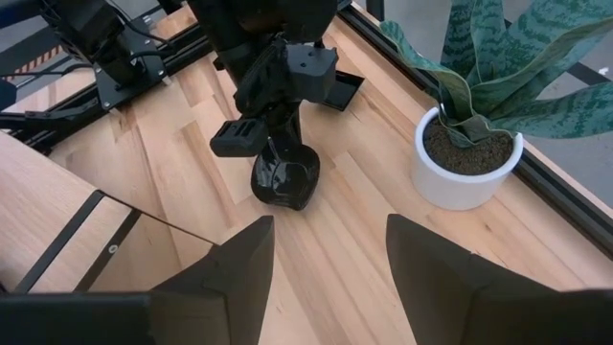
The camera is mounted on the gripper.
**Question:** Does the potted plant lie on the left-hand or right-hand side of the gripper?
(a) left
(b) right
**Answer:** b

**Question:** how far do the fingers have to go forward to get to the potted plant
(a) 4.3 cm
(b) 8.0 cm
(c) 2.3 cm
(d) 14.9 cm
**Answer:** d

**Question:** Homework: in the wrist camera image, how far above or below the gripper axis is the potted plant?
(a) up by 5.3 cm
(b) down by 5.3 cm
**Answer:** a

